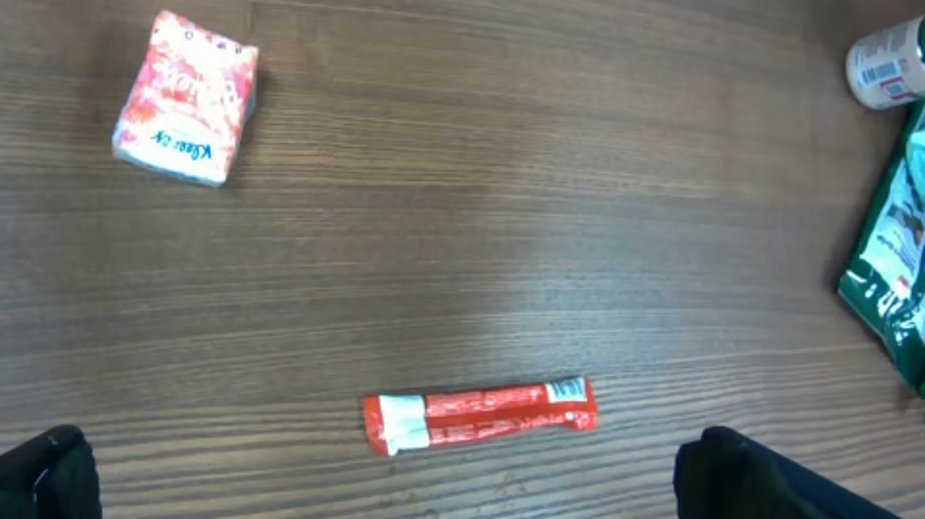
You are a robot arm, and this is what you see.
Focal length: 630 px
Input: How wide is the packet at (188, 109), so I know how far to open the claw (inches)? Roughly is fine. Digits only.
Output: 2
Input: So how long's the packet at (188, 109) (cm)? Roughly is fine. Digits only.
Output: 7
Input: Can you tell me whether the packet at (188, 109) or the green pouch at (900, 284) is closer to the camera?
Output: packet
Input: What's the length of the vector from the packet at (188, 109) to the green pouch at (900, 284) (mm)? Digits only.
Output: 582
